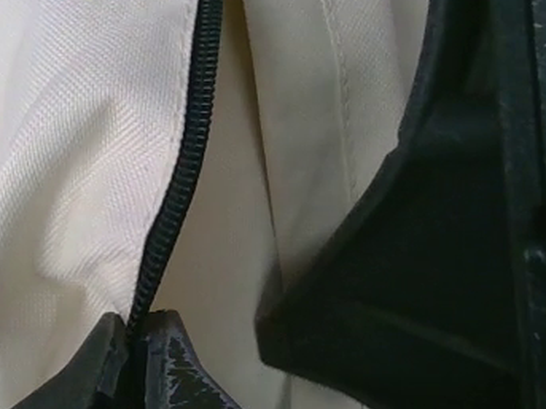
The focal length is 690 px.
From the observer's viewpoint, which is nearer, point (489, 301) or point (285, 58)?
point (489, 301)

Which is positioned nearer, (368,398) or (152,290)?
(152,290)

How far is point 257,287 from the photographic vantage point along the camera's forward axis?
17.2 centimetres

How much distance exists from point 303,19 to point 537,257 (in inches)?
3.15

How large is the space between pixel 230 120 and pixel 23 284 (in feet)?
0.202

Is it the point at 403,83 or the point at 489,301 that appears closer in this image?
the point at 489,301

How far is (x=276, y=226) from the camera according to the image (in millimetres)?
170

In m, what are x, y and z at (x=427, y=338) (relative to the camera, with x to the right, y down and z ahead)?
(0.030, 0.027, 0.141)

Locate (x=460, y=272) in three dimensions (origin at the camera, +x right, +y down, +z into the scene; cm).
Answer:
(3.4, 1.3, 13.2)

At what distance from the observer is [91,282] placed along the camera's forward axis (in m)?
0.137

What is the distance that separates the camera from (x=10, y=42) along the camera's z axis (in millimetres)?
171

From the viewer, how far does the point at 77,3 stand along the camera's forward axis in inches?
6.26

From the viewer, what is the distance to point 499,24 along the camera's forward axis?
102 millimetres

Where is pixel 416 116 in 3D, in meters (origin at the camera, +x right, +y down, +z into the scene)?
(0.024, -0.015, 0.122)

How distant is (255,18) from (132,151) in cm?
4.2

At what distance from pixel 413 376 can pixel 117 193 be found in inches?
2.87

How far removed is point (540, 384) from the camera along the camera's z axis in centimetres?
10.9

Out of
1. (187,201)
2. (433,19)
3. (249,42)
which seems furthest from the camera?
(249,42)

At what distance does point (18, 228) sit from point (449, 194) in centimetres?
8.7

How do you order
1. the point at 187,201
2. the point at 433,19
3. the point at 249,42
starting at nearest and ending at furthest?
the point at 433,19
the point at 187,201
the point at 249,42

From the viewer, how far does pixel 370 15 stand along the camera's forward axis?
0.161 meters

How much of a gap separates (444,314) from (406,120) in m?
0.040

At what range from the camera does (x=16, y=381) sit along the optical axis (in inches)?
5.45
